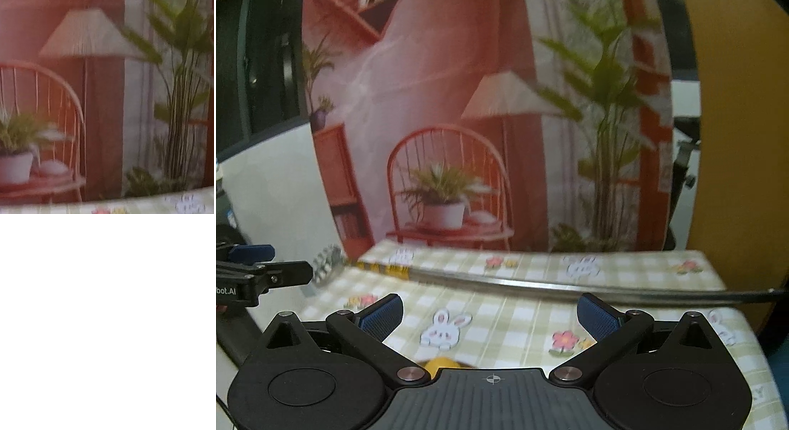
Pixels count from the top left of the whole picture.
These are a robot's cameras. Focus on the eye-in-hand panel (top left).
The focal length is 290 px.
The nearer to the camera, of the surface at (209, 114) and the surface at (63, 92), is the surface at (63, 92).
The surface at (100, 45) is at a depth of 76.2 cm.
The distance between the lens and the surface at (182, 110) is 86.4 cm.
In camera coordinates, the surface at (206, 83) has a depth of 86.3 cm.
